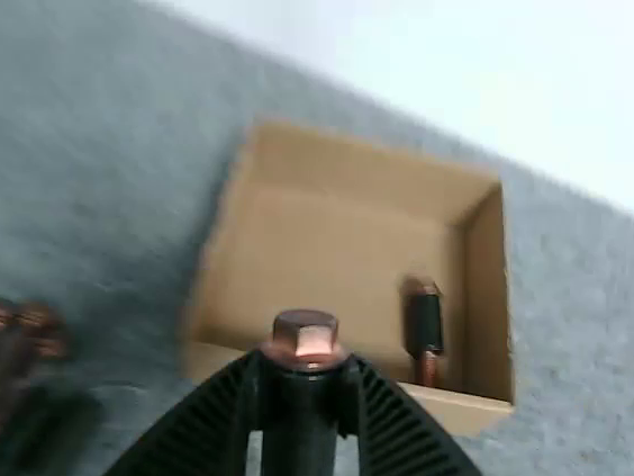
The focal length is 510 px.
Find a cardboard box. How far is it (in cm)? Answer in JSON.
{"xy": [329, 218], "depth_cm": 32.9}
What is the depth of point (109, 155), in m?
0.324
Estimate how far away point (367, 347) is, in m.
0.285
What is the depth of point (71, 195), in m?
0.303
